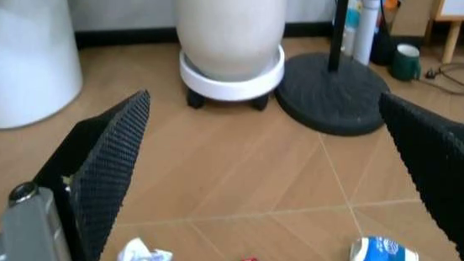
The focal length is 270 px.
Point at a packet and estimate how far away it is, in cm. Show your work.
Position in the image: (382, 258)
Opposite edges: (349, 256), (418, 256)
Size in pixels = 418 − 349 = 69 px
Physical size ≈ 13.4 cm
Depth = focal length × physical size / size in pixels = 270 × 13.4 / 69 = 52.4 cm
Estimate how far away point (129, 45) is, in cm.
129.3
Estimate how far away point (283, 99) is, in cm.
92.1
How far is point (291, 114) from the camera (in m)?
0.902
